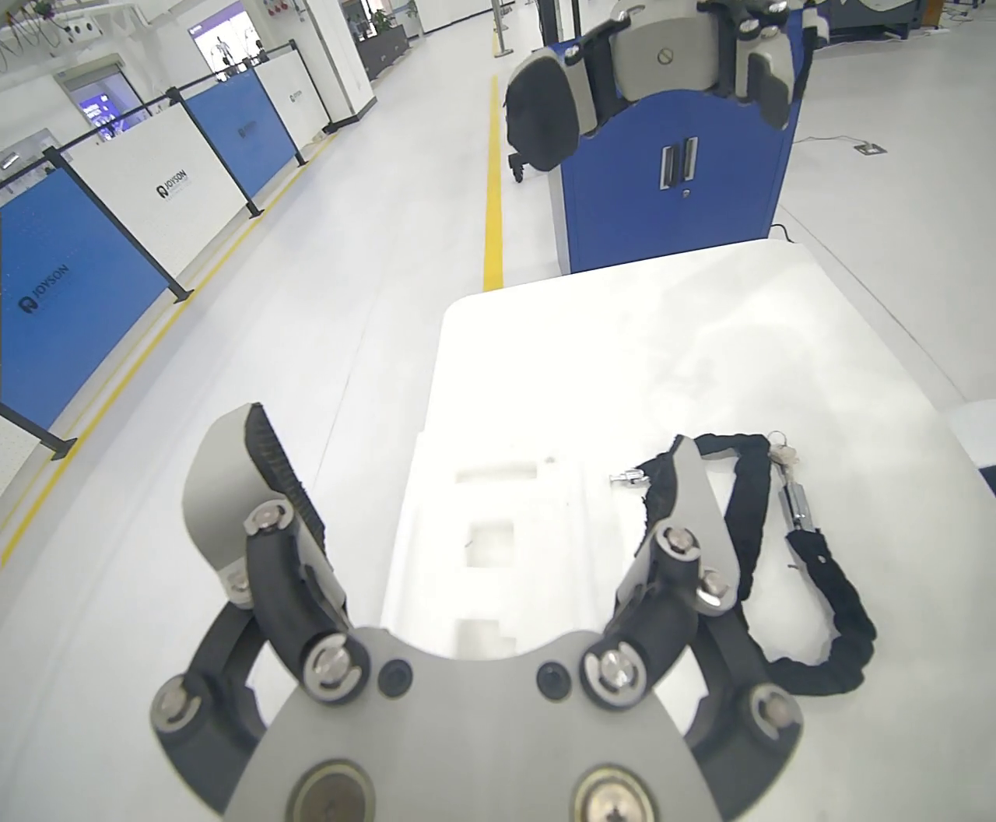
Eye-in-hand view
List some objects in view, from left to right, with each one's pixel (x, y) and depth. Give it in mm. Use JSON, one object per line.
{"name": "white barrier panel", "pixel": [159, 177], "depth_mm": 2728}
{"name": "blue barrier panel", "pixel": [236, 114], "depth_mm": 3516}
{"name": "white barrier panel", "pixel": [285, 79], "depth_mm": 4236}
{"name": "blue metal cabinet", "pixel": [680, 171], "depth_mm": 980}

